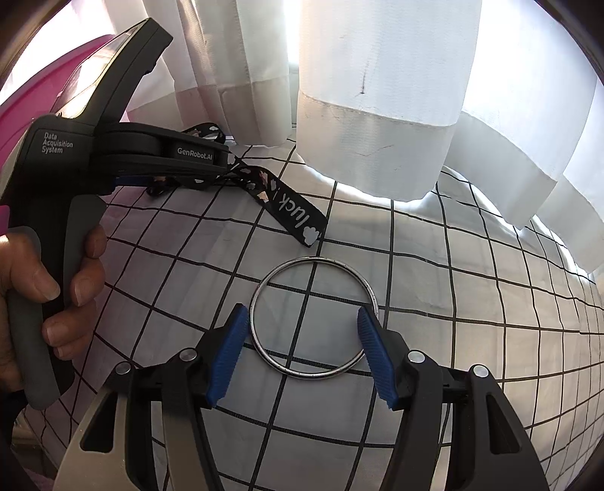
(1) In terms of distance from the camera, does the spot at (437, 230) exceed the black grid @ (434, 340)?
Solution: Yes
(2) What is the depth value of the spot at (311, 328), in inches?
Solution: The depth of the spot at (311, 328) is 4.9 in.
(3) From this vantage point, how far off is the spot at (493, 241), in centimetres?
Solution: From the viewpoint of this photo, the spot at (493, 241) is 15.1 cm away.
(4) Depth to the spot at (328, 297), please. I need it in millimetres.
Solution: Measured from the camera, the spot at (328, 297) is 133 mm away.
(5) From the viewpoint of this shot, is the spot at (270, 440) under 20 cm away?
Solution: Yes
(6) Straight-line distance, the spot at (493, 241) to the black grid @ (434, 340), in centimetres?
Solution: The segment joining the spot at (493, 241) and the black grid @ (434, 340) has a length of 11.3 cm.
